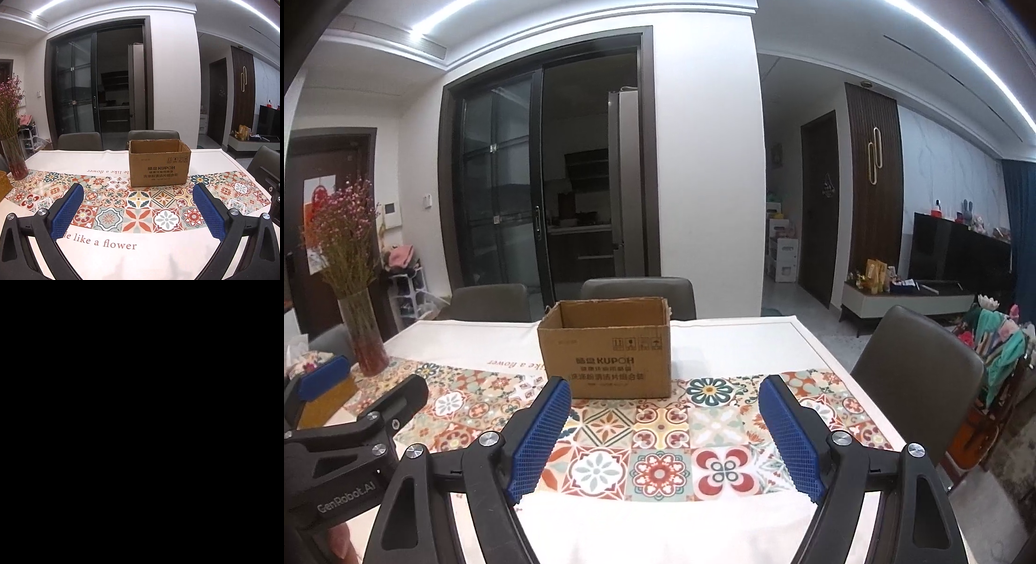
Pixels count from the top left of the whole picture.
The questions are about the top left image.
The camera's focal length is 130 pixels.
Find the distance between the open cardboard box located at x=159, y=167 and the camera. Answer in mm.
484 mm
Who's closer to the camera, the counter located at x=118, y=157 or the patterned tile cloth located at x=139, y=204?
the patterned tile cloth
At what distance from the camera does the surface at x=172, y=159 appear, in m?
0.475 m
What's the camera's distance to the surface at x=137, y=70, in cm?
160.4 cm
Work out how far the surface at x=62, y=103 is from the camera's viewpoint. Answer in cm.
170.0 cm
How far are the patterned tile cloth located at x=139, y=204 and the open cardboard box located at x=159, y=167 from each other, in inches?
6.2 in
